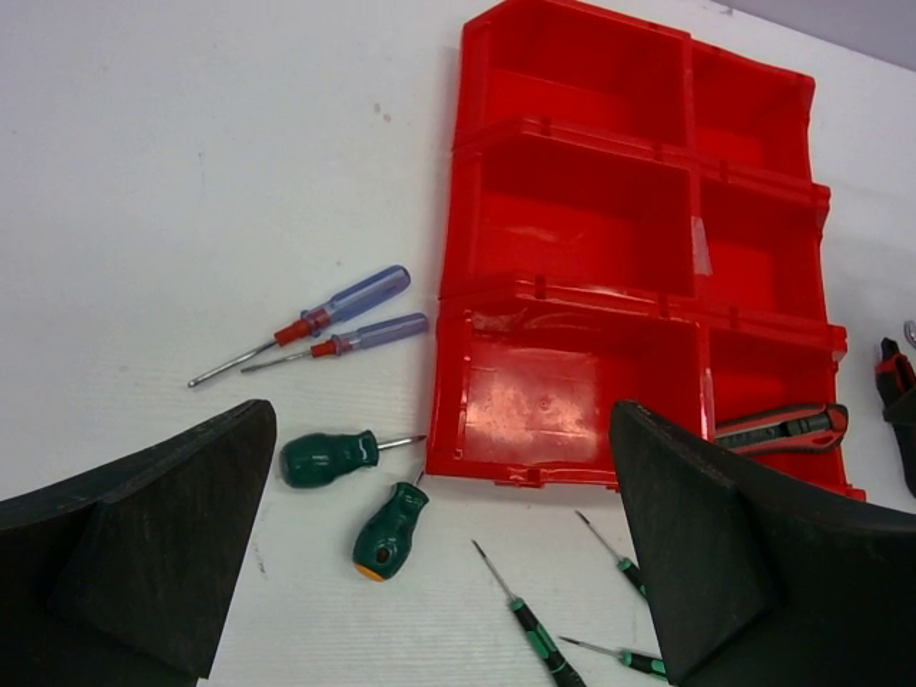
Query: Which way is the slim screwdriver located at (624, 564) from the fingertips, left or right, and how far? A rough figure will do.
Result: Close to 12 centimeters right.
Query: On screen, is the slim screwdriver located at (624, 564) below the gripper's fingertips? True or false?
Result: True.
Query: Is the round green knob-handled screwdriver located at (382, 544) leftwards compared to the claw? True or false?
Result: True.
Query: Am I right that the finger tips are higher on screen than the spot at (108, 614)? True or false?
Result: True.
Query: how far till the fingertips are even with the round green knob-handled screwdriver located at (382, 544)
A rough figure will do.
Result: Looks like 4 centimeters.
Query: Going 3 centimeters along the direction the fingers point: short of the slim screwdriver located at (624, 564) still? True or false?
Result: True.
